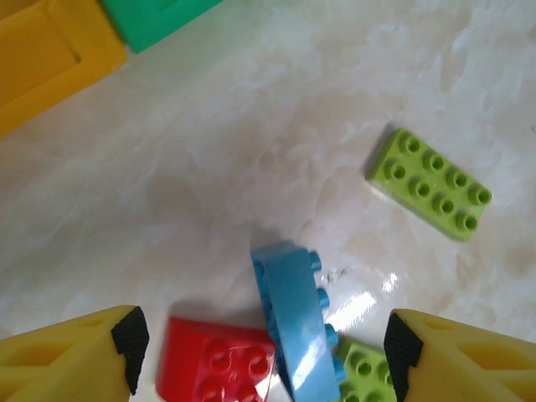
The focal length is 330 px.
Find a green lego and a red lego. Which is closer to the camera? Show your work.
Green lego: at (410, 172), depth ≈ 16.7 cm
Red lego: at (211, 362), depth ≈ 13.6 cm
Compare the depths: 13.6 < 16.7
Answer: red lego
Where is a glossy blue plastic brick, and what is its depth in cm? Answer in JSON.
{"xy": [311, 374], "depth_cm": 13.1}
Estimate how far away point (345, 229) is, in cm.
16.9
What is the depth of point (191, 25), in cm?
15.7
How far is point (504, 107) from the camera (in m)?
0.192
